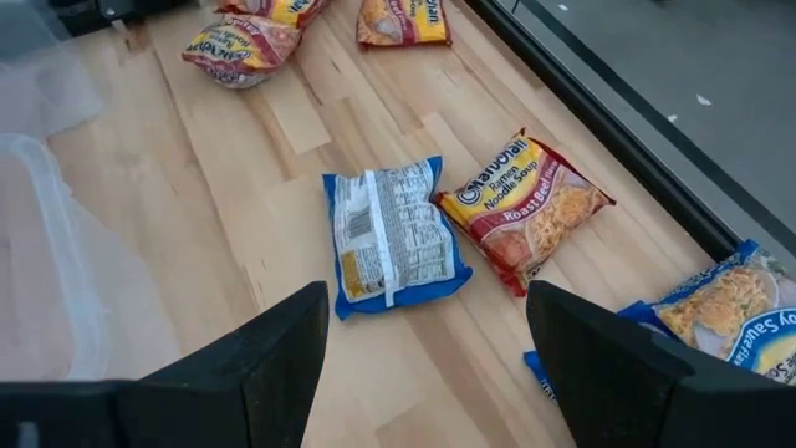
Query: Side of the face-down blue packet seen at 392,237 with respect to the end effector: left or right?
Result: Should be left.
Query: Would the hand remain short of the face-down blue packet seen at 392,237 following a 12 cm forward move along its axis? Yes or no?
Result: Yes.
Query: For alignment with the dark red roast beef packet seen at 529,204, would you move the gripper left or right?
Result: That's right.
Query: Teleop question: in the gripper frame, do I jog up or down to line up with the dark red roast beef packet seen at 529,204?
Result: It's down in the gripper's frame.
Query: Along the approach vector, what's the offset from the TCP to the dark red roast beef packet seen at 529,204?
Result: About 247 mm along the axis.
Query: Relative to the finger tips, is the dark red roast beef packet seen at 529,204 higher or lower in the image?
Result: In the image, the dark red roast beef packet seen at 529,204 appears higher than the finger tips.
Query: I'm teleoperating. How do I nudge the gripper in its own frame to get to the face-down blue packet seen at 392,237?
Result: Shift 13 mm to the left, 69 mm down and 213 mm forward.
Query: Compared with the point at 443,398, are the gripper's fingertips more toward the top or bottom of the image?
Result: The gripper's fingertips are nearer the top of the image than the point at 443,398.
